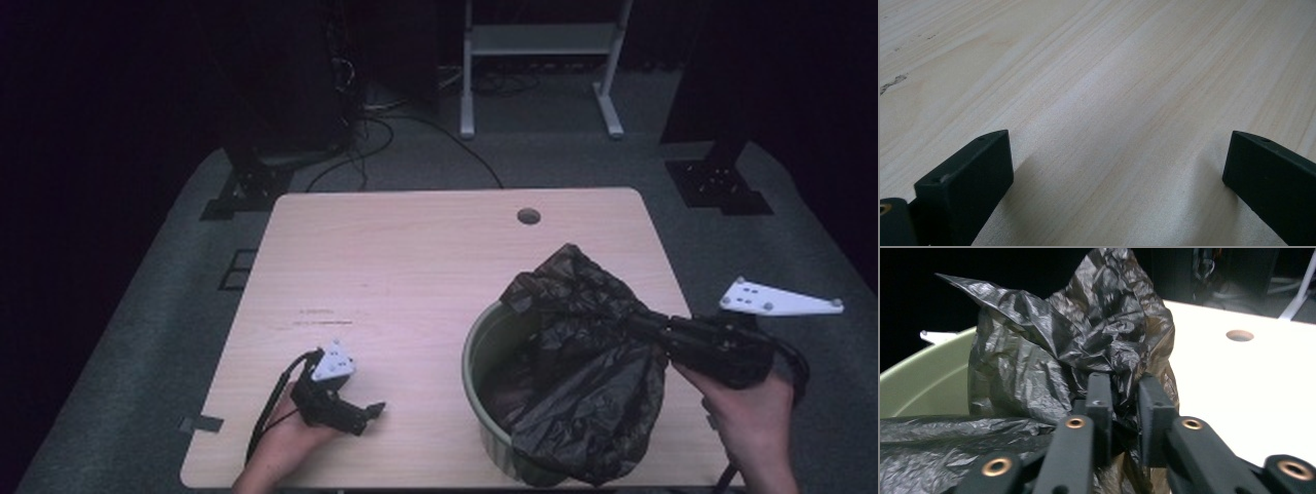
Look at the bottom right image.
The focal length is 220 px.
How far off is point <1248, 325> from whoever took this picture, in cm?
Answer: 45.3
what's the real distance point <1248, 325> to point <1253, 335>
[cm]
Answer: 3.8
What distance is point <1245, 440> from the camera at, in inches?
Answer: 11.1
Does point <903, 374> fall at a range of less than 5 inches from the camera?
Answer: No.
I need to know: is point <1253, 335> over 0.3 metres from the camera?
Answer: Yes.
